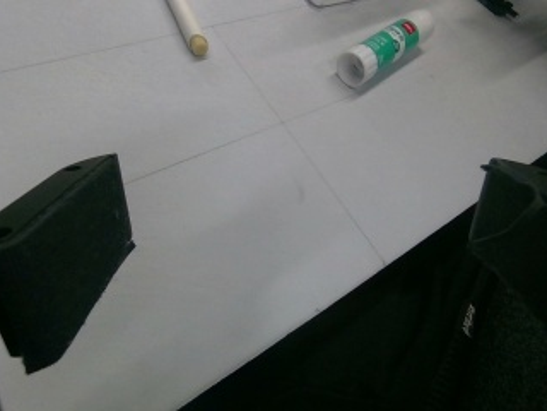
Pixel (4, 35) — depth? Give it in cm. about 21.6 cm
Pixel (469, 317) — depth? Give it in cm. about 24.8 cm
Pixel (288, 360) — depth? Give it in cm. about 18.4 cm
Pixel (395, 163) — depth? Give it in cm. about 24.4 cm
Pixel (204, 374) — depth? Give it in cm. about 16.2 cm
